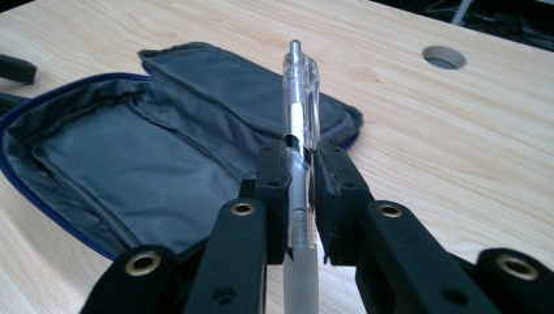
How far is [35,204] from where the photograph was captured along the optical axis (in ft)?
0.56

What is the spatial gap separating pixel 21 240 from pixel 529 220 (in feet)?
1.22

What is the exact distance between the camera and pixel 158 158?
0.24m

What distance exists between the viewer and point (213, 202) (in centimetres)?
21.2

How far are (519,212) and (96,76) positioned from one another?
0.37m

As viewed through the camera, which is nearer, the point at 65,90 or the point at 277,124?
the point at 277,124

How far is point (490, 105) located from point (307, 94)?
0.26 metres

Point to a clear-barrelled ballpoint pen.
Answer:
(301, 104)

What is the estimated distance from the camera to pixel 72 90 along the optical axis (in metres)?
0.24

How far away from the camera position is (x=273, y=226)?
0.08m

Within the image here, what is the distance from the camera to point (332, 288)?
18.2cm

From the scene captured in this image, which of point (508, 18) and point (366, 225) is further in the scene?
point (508, 18)

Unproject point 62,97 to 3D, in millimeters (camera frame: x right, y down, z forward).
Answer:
(-181, -50, 238)

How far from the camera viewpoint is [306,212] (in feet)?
0.31

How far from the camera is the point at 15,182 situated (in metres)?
0.18

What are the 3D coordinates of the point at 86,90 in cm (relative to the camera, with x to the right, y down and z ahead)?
(-16.9, -5.9, 25.2)

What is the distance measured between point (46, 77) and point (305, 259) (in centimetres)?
37.0
